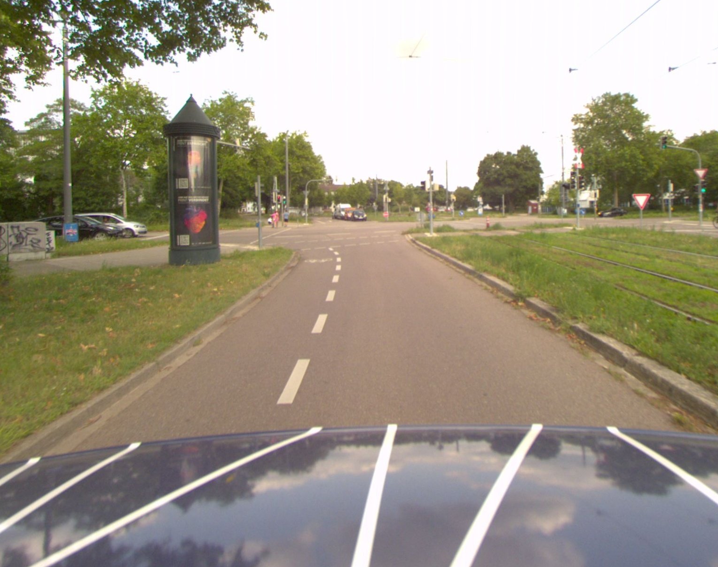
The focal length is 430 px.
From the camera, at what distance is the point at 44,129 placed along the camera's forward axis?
140ft

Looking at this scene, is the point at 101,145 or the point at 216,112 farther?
the point at 216,112

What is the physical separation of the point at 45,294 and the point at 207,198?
223 inches

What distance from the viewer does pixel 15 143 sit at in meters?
18.9

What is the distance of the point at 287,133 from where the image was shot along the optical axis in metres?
59.0

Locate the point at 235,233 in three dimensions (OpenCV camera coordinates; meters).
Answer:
(-8.61, -3.65, 30.95)

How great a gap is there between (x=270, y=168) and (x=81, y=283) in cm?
4153

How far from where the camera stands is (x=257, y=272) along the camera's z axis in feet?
37.1

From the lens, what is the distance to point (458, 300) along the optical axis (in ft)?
24.5

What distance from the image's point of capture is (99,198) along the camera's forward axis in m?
44.5

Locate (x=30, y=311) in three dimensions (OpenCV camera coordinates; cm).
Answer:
(-523, 37, 750)

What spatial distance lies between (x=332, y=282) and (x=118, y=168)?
46.7 m

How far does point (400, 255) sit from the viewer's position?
1461 centimetres

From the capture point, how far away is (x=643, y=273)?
9.60 meters

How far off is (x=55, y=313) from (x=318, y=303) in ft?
13.5

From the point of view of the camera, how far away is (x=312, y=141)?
201 feet

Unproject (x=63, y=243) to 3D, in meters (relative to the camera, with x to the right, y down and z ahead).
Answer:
(-13.06, -1.92, 20.20)

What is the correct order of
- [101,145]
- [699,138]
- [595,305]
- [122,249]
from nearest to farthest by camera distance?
1. [595,305]
2. [122,249]
3. [101,145]
4. [699,138]

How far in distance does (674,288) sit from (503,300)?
11.5ft

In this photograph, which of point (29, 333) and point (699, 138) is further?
point (699, 138)

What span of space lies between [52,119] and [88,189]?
7459 mm

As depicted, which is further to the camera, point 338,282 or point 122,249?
point 122,249

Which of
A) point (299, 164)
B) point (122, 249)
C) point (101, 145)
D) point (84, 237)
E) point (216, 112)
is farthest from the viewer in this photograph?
point (299, 164)
